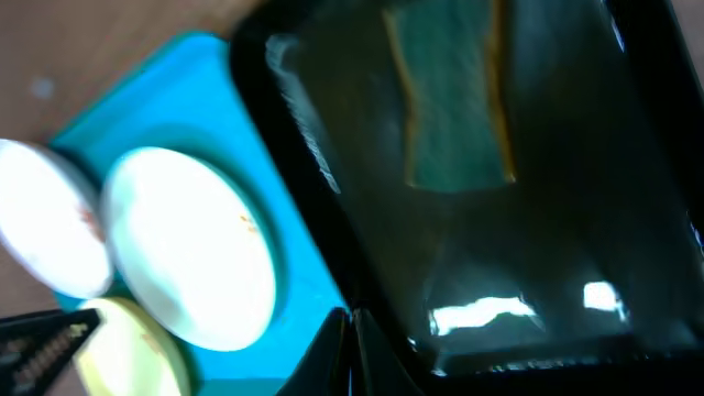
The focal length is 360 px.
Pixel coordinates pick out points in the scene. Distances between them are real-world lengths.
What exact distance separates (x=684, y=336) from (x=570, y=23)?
6.71 inches

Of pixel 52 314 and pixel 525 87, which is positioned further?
pixel 52 314

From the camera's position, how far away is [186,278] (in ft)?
1.119

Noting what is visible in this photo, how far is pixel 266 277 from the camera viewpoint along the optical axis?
0.975ft

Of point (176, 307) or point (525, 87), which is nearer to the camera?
point (525, 87)

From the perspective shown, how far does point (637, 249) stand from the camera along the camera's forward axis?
0.181m

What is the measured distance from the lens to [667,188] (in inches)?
6.67

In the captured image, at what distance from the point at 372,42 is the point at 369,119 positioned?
4.4 cm

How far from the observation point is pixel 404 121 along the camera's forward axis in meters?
0.211

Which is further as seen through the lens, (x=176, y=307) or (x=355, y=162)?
(x=176, y=307)

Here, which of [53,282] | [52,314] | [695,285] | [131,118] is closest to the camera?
[695,285]

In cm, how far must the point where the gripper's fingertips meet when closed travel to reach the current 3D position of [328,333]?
2.0

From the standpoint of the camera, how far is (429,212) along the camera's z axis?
0.222 meters

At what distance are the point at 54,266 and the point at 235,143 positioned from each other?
1.063ft

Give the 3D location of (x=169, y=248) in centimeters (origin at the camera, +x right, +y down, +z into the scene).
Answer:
(-17.0, 4.9, 33.7)

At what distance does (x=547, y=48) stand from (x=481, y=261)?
12.2cm

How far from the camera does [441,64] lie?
0.632ft

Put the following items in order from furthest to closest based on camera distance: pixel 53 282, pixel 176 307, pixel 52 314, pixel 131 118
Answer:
pixel 53 282, pixel 176 307, pixel 131 118, pixel 52 314

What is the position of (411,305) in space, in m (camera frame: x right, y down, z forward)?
(0.044, 0.076, 0.248)

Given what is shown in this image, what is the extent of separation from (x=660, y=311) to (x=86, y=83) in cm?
46.2

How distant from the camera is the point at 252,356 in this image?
0.343 metres

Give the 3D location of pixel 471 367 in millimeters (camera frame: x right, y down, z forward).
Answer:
(84, 118, 244)

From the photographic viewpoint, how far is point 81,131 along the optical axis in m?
0.328

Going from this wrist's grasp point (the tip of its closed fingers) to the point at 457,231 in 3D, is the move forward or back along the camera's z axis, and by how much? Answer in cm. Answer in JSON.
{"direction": "forward", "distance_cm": 12.4}

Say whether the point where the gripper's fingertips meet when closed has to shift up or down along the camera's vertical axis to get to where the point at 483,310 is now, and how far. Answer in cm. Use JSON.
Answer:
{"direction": "down", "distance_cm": 3.8}

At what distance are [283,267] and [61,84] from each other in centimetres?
28.6

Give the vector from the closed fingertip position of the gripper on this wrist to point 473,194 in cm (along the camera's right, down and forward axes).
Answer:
(7.3, -3.6, 11.3)
